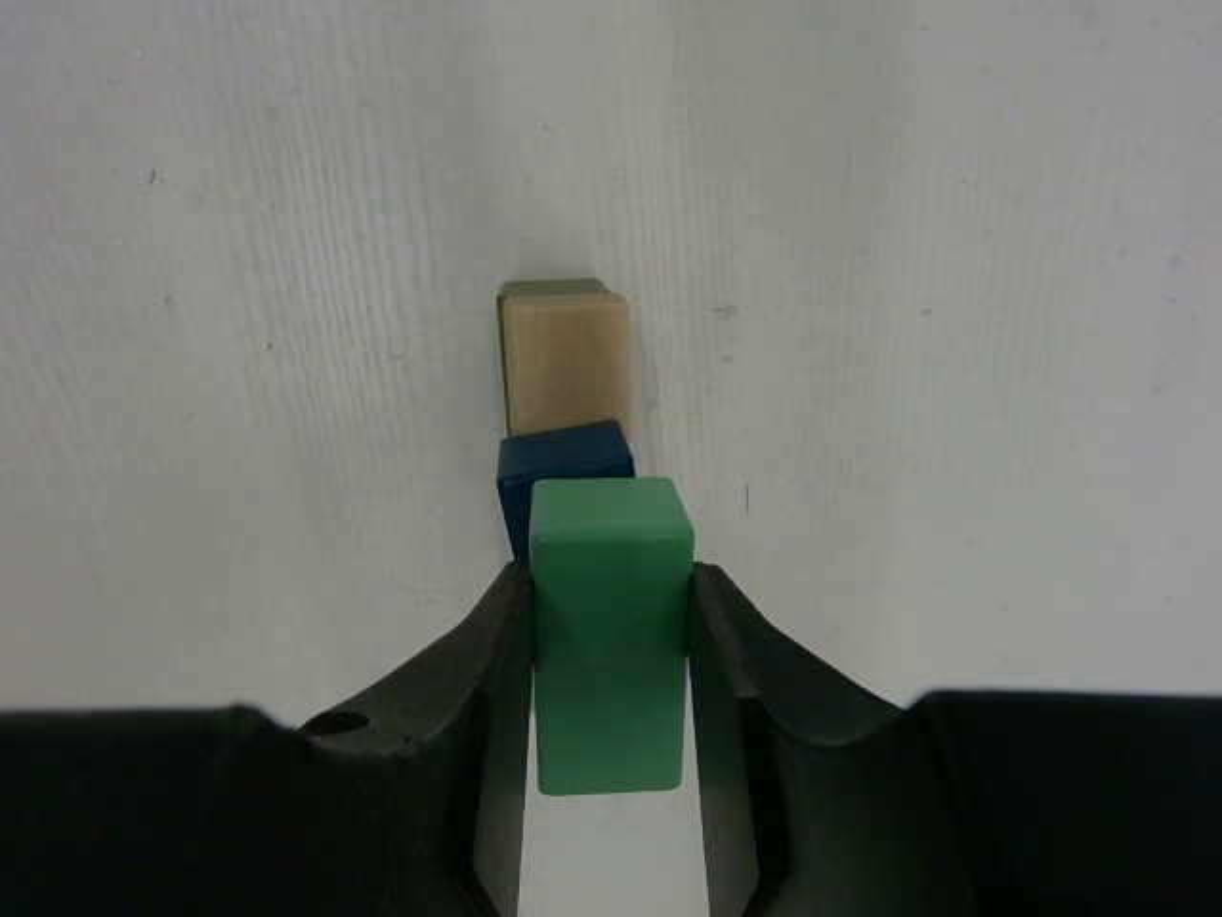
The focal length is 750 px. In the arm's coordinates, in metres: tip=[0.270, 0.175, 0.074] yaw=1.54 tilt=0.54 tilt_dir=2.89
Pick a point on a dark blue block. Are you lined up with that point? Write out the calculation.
Dark blue block: at (592, 449)
Where the gripper would land: (619, 560)
Offset right in the image ≈ -0.002 m
Offset up in the image ≈ 0.015 m
Image right, in the arm's axes = (cos(yaw), sin(yaw)) = (cos(1.54), sin(1.54)) = (0.031, 1.000)
Image up, in the arm's axes = (-sin(yaw), cos(yaw)) = (-1.000, 0.031)
Move = offset right × image right + offset up × image up = -0.002 × (0.031, 1.000) + 0.015 × (-1.000, 0.031) = (-0.015, -0.002) m
Target = tip + move = (0.270, 0.175) + (-0.015, -0.002) = (0.255, 0.173) m
Distance to move = √((-0.015)² + (-0.002)²) = 0.015 m
Lined up (within 0.02 m)? 0.015 < 0.02, so yes
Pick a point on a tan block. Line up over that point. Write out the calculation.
Tan block: at (566, 342)
Where the gripper would land: (619, 560)
Offset right in the image ≈ -0.007 m
Offset up in the image ≈ 0.036 m
Image right, in the arm's axes = (cos(yaw), sin(yaw)) = (cos(1.54), sin(1.54)) = (0.031, 1.000)
Image up, in the arm's axes = (-sin(yaw), cos(yaw)) = (-1.000, 0.031)
Move = offset right × image right + offset up × image up = -0.007 × (0.031, 1.000) + 0.036 × (-1.000, 0.031) = (-0.036, -0.006) m
Target = tip + move = (0.270, 0.175) + (-0.036, -0.006) = (0.234, 0.169) m
Distance to move = √((-0.036)² + (-0.006)²) = 0.036 m
Lined up before moving (within 0.02 m)? 0.036 ≥ 0.02, so no
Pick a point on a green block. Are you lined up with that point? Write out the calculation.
Green block: at (613, 539)
Where the gripper would land: (619, 560)
Offset right in the image ≈ -0.002 m
Offset up in the image ≈ 0.012 m
Image right, in the arm's axes = (cos(yaw), sin(yaw)) = (cos(1.54), sin(1.54)) = (0.031, 1.000)
Image up, in the arm's axes = (-sin(yaw), cos(yaw)) = (-1.000, 0.031)
Move = offset right × image right + offset up × image up = -0.002 × (0.031, 1.000) + 0.012 × (-1.000, 0.031) = (-0.012, -0.002) m
Target = tip + move = (0.270, 0.175) + (-0.012, -0.002) = (0.258, 0.173) m
Distance to move = √((-0.012)² + (-0.002)²) = 0.012 m
Lined up (within 0.02 m)? 0.012 < 0.02, so yes
